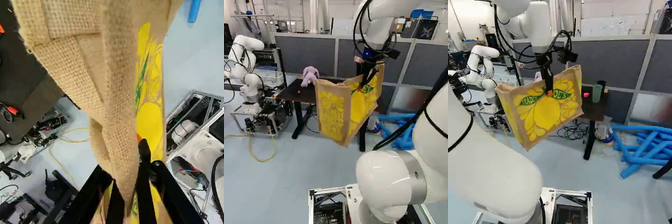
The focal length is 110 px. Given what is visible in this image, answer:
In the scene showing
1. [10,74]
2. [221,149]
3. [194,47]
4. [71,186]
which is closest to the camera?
[221,149]

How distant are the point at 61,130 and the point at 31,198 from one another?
1.746 m

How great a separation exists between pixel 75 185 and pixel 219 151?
1882 millimetres

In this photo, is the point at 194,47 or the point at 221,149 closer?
the point at 221,149

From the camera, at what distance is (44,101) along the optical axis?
2.040 feet

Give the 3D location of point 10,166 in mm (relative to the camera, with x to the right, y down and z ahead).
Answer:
(-1602, 875, 1979)

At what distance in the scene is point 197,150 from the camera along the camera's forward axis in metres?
0.502

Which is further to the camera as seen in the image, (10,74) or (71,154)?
(71,154)

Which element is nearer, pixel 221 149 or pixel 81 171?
pixel 221 149

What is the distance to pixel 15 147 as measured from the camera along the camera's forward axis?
0.976 m

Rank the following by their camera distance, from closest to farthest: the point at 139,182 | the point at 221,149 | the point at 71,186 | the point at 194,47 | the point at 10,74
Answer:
the point at 139,182 < the point at 221,149 < the point at 10,74 < the point at 194,47 < the point at 71,186

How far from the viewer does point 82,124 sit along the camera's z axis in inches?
54.30

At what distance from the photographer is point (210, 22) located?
2.468 ft

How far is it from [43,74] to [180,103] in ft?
3.346

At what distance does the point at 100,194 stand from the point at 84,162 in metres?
1.592

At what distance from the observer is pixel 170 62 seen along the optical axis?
3.016 feet

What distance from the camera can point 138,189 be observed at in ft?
0.301

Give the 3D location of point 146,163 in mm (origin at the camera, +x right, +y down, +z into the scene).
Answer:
(39, 60, 120)

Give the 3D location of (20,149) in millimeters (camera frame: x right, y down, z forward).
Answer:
(-719, 299, 999)

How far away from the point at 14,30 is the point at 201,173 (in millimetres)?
1222

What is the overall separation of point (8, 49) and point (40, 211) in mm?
2737

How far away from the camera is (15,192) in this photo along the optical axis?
7.115 ft

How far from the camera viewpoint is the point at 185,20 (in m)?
0.806
